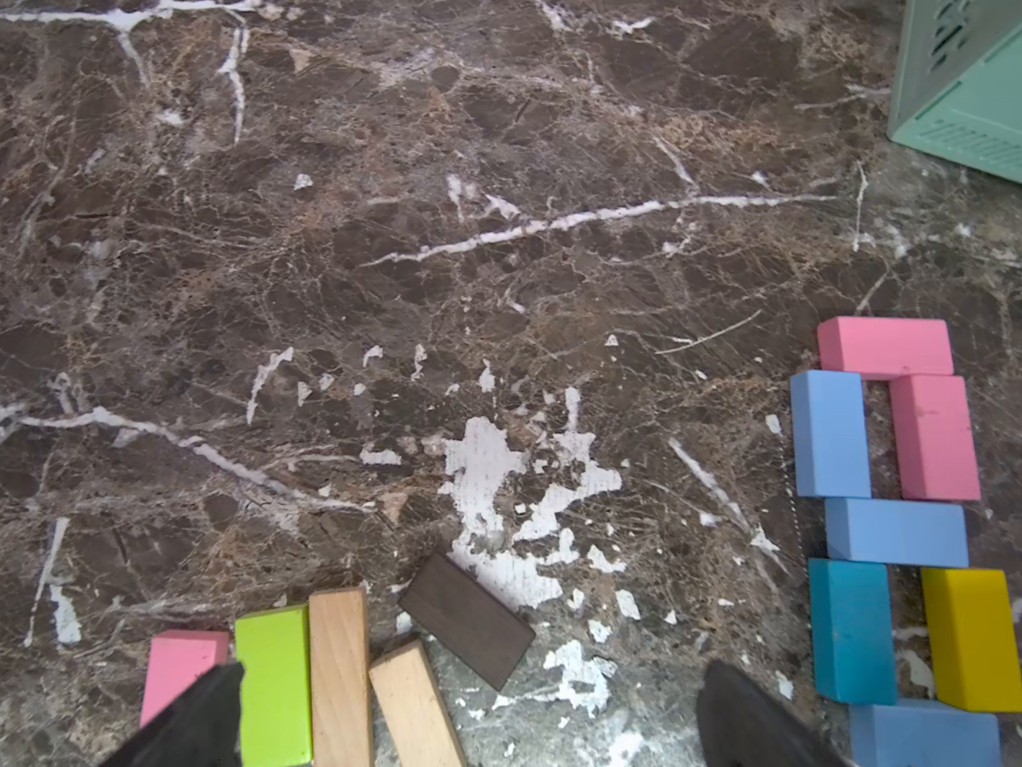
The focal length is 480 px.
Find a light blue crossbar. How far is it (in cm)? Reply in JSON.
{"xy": [897, 531], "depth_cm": 24.0}
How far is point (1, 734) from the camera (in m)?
0.218
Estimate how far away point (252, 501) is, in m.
0.239
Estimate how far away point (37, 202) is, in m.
0.261
